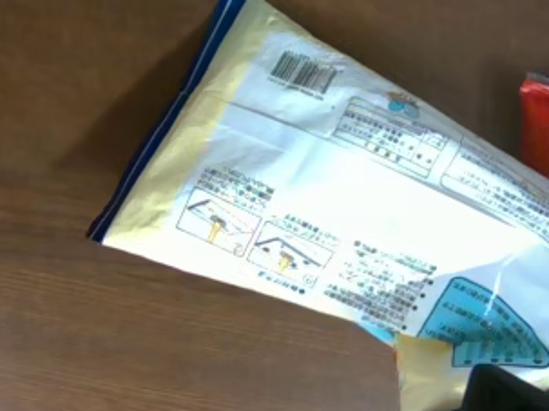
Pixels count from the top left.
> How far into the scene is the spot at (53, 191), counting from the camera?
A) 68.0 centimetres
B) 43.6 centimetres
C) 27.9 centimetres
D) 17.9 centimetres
C) 27.9 centimetres
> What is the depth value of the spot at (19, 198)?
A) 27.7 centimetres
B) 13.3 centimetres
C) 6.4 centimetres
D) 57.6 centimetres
A) 27.7 centimetres
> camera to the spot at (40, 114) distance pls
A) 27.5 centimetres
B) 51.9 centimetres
A) 27.5 centimetres
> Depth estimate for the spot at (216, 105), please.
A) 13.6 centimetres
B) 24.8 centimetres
B) 24.8 centimetres
